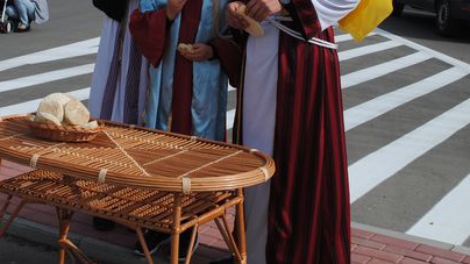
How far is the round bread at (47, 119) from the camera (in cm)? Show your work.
Edge pixels: (32, 115), (62, 120)
True span across the line of sight ~ 12.4 cm
Span in the image = sqrt((62 - 32)**2 + (120 - 115)**2) = 30 px
Focal length ~ 940 px
Depth = focal length * true span / span in the image = 940 * 12.4 / 30 = 388.5 cm
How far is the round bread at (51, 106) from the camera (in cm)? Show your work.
Edge pixels: (58, 92), (48, 121)
True span across the line of sight ~ 12.6 cm
Span in the image = sqrt((58 - 48)**2 + (121 - 92)**2) = 31 px
Depth = focal length * true span / span in the image = 940 * 12.6 / 31 = 382.1 cm
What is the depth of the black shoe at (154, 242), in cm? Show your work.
Edge pixels: (136, 254), (163, 232)
True span across the line of sight ~ 17.0 cm
Span in the image = sqrt((163 - 136)**2 + (254 - 232)**2) = 35 px
Depth = focal length * true span / span in the image = 940 * 17.0 / 35 = 456.6 cm
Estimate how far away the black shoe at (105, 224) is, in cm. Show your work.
Edge pixels: (92, 222), (115, 226)
True span across the line of sight ~ 11.8 cm
Span in the image = sqrt((115 - 92)**2 + (226 - 222)**2) = 23 px
Depth = focal length * true span / span in the image = 940 * 11.8 / 23 = 482.3 cm
